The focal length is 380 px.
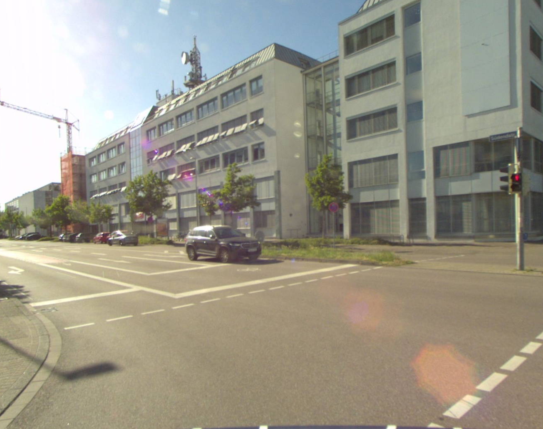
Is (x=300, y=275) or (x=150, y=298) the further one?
(x=300, y=275)

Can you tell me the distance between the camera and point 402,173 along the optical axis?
2893 cm

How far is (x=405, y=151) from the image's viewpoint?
28860mm

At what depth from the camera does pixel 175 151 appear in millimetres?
53860

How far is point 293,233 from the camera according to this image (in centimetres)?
3987

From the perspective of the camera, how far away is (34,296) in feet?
35.6

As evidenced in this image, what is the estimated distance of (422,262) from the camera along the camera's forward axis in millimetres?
15546

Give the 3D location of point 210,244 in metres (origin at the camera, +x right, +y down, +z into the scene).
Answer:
(-2.86, 1.41, 17.49)

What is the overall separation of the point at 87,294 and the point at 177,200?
4420cm

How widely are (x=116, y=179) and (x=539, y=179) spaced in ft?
214

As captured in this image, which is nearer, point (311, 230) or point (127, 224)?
point (311, 230)

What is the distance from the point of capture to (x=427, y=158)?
2757 centimetres

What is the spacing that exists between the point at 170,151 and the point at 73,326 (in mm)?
50808

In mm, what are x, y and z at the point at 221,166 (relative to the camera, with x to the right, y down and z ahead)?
(-6089, -5674, 46010)

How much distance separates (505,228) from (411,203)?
6233mm

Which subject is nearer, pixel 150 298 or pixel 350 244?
pixel 150 298

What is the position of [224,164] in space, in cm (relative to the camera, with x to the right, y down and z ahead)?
(-574, -592, 4583)

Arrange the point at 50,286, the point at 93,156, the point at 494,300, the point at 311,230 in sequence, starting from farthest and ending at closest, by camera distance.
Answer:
the point at 93,156, the point at 311,230, the point at 50,286, the point at 494,300

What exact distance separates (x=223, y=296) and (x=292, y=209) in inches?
1205

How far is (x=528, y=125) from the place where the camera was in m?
23.8

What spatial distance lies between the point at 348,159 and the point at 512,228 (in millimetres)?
13099

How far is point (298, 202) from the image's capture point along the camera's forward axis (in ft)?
134

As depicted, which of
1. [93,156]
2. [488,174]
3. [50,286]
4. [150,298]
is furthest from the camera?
[93,156]
